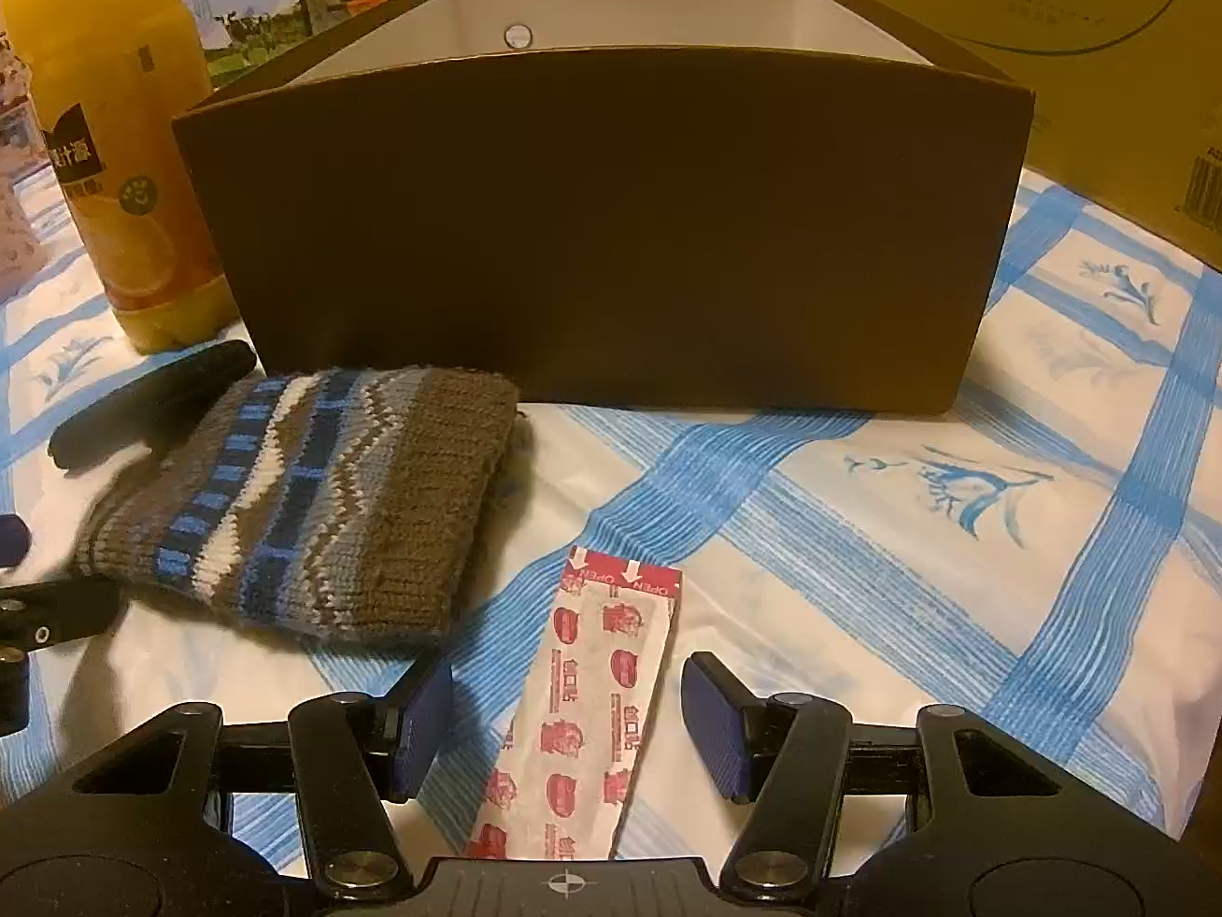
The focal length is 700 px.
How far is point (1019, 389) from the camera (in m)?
0.226
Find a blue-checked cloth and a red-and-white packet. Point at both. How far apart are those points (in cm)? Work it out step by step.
Blue-checked cloth: pixel (1052, 555), depth ~ 16.7 cm
Red-and-white packet: pixel (559, 783), depth ~ 14.7 cm
Offset in the image plane ~ 15.0 cm
Depth offset = 16.7 - 14.7 = 2.0 cm
Total distance = sqrt(offset in the image plane**2 + depth offset**2) = sqrt(15.0**2 + 2.0**2) = 15.1 cm
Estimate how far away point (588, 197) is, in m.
0.173
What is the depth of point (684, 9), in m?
0.387
